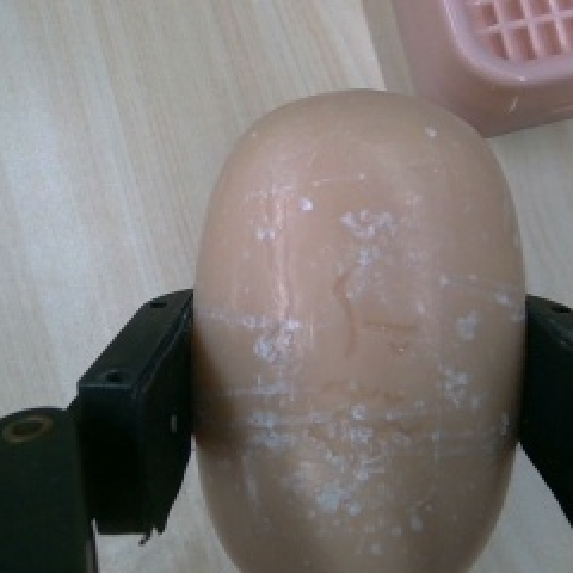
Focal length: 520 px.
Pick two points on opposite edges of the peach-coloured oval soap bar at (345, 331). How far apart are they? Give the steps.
Real size ≈ 5.2 cm
Opposite edges: (194, 331), (524, 331)
Size in pixels = 524 - 194 = 330 px
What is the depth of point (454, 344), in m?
0.073
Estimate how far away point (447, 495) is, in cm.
7.4
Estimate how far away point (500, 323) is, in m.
0.078
